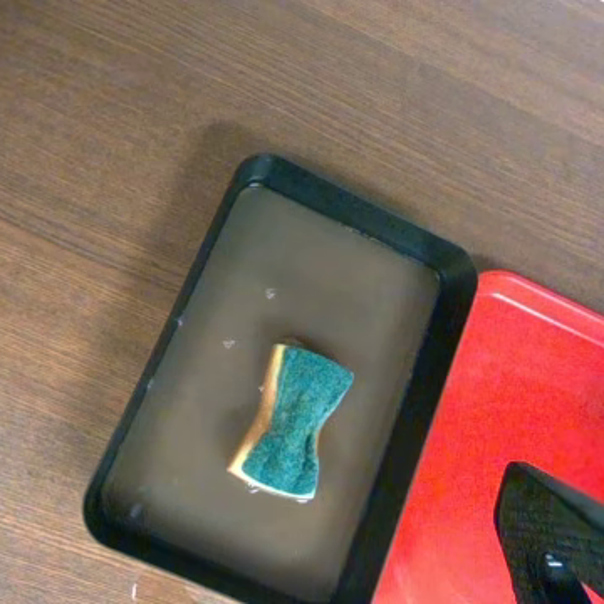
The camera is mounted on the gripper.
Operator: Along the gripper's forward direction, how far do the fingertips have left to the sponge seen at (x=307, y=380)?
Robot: 9.2 inches.
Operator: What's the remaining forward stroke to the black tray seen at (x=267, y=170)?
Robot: 12.7 inches.
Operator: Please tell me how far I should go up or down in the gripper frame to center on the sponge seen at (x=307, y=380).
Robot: Down by 5.3 inches.
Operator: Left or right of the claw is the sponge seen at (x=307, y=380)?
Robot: Right.
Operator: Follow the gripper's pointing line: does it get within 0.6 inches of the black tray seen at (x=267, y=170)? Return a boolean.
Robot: False
